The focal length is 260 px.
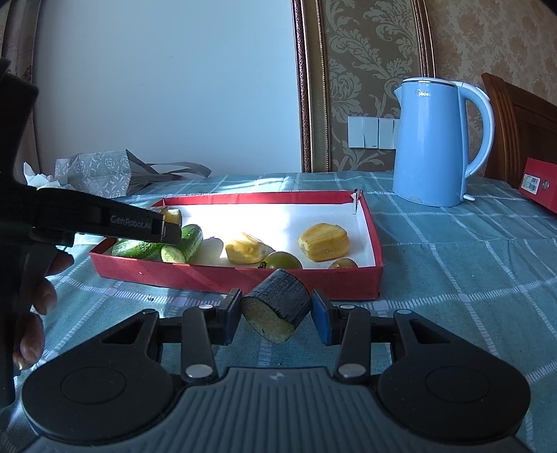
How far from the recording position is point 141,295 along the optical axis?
9.15 inches

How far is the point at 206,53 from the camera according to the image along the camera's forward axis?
0.651 m

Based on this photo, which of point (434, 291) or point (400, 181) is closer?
point (434, 291)

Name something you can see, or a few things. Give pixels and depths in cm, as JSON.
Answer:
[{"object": "blue kettle", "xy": [435, 139], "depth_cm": 37.3}, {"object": "grey patterned bag", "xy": [101, 171], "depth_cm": 54.5}, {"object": "red tray", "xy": [378, 244], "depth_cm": 22.7}]

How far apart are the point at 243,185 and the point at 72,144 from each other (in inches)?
34.68

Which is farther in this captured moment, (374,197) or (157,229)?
(374,197)

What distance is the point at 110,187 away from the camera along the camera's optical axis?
0.548 meters

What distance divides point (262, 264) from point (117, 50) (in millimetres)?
1006

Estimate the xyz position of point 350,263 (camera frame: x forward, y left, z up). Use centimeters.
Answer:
(22.0, -6.4, -2.7)

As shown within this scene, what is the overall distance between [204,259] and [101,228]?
0.577 feet

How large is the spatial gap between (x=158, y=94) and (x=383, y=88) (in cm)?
70.6

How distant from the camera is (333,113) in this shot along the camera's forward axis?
64.8 cm

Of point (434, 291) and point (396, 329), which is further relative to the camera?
point (434, 291)

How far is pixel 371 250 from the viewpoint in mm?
252

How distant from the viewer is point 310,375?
0.055 m

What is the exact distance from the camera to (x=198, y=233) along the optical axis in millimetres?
297

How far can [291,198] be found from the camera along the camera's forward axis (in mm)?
380

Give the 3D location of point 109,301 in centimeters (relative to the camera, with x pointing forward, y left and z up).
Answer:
(22.2, 17.1, -7.2)
